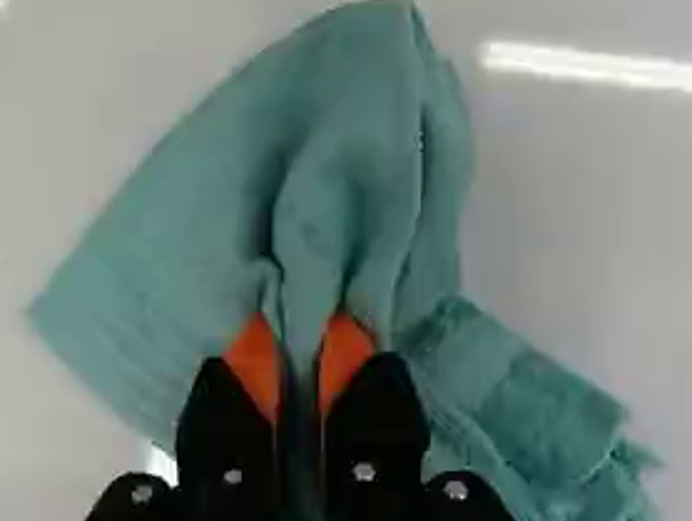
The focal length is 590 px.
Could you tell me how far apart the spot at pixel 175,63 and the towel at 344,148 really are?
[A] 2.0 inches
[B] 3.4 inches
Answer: B
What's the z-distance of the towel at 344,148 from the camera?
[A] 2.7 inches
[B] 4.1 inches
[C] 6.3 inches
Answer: C
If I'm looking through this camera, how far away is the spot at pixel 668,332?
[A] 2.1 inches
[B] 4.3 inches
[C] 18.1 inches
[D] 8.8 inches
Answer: D
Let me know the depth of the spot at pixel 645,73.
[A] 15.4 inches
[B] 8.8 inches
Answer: B
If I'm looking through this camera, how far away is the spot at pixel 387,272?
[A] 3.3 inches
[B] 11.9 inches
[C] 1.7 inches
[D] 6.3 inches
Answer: D
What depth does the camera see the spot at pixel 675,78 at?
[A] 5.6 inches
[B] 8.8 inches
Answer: B
